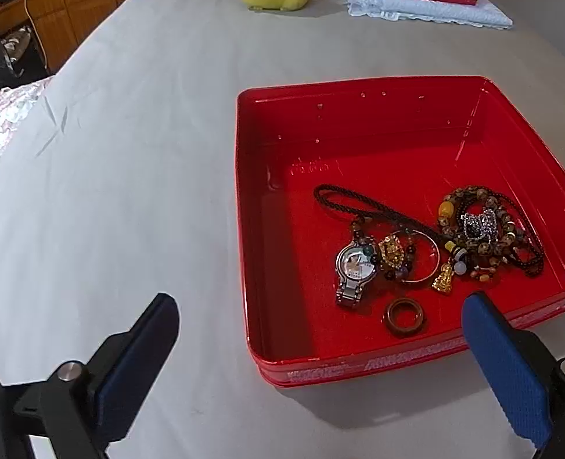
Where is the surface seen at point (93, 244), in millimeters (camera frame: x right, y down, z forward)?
(-167, 17, 283)

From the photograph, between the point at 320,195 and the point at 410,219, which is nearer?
the point at 410,219

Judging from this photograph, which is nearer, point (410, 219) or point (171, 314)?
point (171, 314)

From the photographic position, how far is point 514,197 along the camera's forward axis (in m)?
0.28

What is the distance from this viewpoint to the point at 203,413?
8.01 inches

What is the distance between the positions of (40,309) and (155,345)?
23.0 centimetres

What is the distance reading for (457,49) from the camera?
1.501 feet

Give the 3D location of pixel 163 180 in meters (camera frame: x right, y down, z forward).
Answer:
(-0.113, -0.043, 0.321)

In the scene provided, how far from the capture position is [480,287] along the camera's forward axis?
0.24 metres

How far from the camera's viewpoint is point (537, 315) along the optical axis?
7.14 inches

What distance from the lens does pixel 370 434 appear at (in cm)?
18.9

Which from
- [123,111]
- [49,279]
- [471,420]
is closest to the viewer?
[471,420]

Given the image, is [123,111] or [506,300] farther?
[123,111]

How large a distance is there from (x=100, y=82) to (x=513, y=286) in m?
0.57

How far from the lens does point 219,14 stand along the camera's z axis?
560 millimetres

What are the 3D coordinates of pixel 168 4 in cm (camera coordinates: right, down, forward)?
(-26.3, -47.3, 63.3)

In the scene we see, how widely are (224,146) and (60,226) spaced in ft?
0.60

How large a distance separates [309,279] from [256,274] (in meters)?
0.04

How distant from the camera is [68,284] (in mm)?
262

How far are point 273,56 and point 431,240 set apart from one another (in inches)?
13.15

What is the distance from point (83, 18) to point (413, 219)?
2.37 m

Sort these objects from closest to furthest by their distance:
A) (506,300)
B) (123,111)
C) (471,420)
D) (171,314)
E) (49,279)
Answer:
(171,314) < (471,420) < (506,300) < (49,279) < (123,111)

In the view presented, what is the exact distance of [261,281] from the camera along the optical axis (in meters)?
0.26
